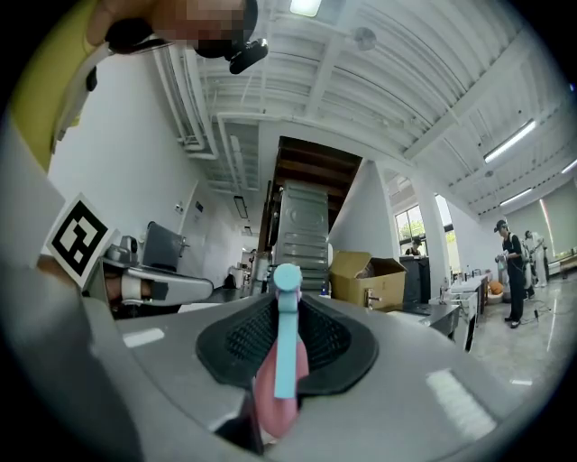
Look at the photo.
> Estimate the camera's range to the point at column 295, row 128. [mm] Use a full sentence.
In camera coordinates, the point at column 295, row 128 has a depth of 1341mm.
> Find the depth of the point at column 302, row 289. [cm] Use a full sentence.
The distance from the camera to the point at column 302, row 289 is 104.9cm.
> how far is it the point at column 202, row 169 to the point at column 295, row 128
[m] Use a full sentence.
The straight-line distance between the point at column 202, row 169 and the point at column 295, row 128 is 1.775m.
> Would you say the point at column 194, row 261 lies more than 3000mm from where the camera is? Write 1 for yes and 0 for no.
0
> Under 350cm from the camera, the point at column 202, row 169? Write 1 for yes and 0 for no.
1
